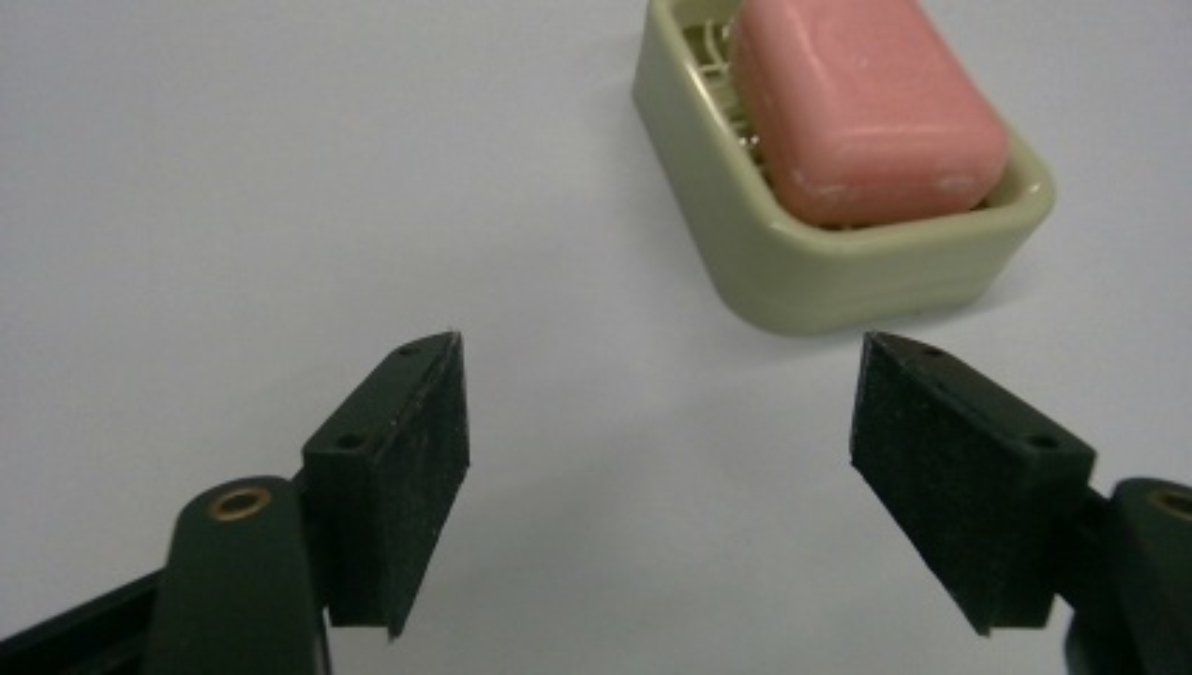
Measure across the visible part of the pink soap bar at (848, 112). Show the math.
True size ≈ 6.0 cm
Opposite edges: (749, 112), (993, 112)
Apparent size = 993 - 749 = 244 px
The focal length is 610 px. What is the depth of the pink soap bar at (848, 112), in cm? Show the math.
Depth = focal length × true size / apparent size = 610 × 6.0 / 244 = 15.0 cm
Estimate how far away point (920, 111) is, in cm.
15.0
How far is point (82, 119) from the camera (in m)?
0.199
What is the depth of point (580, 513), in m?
0.138
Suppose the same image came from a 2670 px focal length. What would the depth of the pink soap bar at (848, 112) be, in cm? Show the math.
Depth = focal length × true size / apparent size = 2670 × 6.0 / 244 = 65.7 cm
